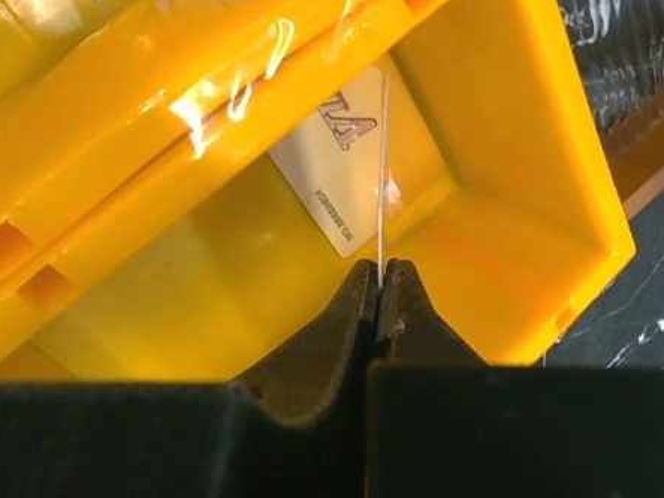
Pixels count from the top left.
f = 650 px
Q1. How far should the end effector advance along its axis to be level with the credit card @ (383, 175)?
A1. 2.8 inches

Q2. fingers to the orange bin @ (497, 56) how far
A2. 2.6 inches

